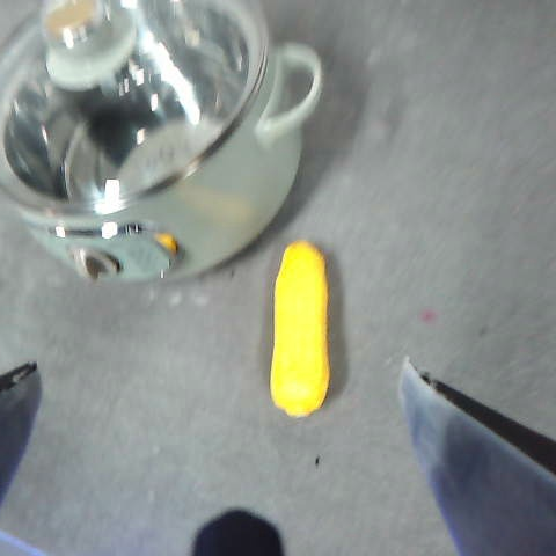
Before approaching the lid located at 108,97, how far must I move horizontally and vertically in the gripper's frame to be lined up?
left: 11.4 centimeters; up: 5.1 centimeters
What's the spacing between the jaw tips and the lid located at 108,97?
42.4 centimeters
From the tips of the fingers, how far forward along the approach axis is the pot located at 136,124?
41.6 centimeters
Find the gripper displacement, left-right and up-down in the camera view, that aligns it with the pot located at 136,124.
left: 9.2 centimeters; up: 2.7 centimeters
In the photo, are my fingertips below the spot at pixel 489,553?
no
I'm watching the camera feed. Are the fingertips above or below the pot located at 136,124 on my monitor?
below
